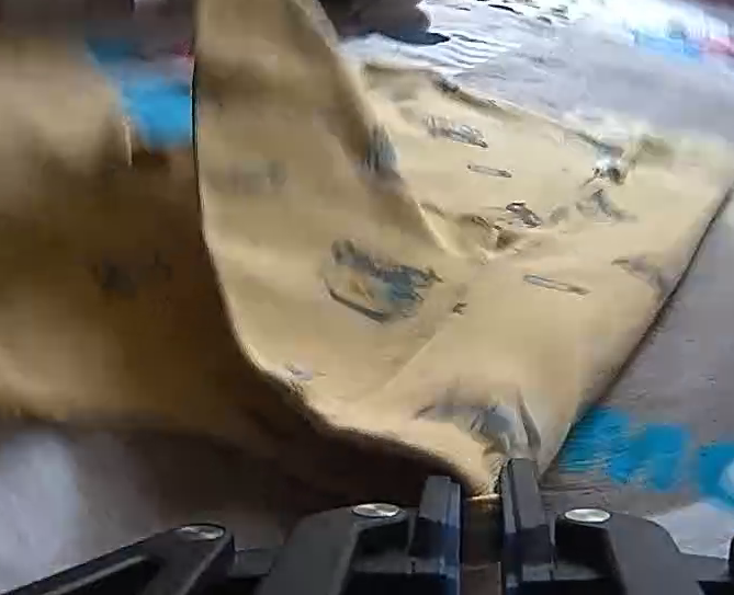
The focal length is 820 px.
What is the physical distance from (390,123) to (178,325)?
194 millimetres

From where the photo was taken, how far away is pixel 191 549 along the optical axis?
85mm

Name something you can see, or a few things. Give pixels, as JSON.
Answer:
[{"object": "pale yellow printed garment", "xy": [379, 249]}]

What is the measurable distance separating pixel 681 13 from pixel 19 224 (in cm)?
87.4

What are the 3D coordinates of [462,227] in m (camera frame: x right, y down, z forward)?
(0.034, -0.026, 0.296)

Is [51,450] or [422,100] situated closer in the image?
[51,450]

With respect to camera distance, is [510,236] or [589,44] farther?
[589,44]

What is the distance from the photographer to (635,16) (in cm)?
82.0

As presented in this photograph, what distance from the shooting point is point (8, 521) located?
0.168 metres

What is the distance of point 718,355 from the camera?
245 mm

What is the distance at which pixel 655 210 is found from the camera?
329 mm

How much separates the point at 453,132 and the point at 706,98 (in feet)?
0.868

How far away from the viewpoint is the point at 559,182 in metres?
0.348

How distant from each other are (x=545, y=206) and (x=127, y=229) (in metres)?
0.162

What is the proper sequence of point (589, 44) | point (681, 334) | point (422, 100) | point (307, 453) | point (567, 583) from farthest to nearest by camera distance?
point (589, 44) → point (422, 100) → point (681, 334) → point (307, 453) → point (567, 583)

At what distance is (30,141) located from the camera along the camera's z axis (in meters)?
0.331

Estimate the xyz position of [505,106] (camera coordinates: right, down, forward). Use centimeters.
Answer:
(7.3, -10.3, 43.1)

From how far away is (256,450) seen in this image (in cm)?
19.1
